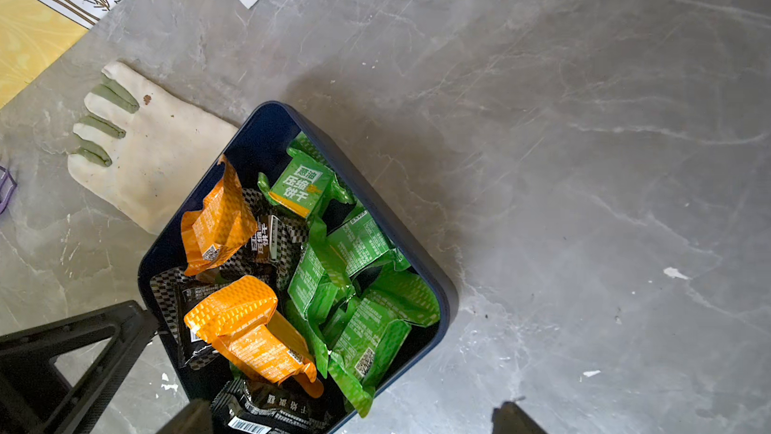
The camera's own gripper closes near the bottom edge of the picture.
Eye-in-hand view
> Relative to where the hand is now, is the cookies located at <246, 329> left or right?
Left.
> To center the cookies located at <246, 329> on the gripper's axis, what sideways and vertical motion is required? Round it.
6 centimetres left and 5 centimetres down.
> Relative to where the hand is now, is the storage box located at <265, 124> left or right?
Left.
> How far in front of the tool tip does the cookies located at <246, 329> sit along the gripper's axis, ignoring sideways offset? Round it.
About 9 centimetres.
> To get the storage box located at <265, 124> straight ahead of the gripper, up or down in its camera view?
Up.
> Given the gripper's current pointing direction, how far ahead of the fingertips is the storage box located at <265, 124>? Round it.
About 18 centimetres.
